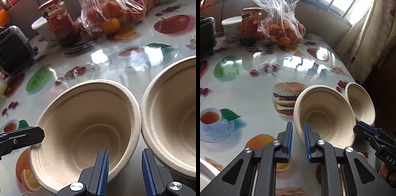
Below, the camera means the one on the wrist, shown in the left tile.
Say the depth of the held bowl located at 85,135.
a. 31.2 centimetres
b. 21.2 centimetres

b

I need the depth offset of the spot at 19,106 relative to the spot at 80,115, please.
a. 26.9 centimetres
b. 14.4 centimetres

b

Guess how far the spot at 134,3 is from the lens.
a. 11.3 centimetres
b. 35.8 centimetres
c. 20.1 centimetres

b

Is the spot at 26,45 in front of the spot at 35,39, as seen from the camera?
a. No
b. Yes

b

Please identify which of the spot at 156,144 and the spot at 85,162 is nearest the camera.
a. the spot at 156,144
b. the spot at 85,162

a

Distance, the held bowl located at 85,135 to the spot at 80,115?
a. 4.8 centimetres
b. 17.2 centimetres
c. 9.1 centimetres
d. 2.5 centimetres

d

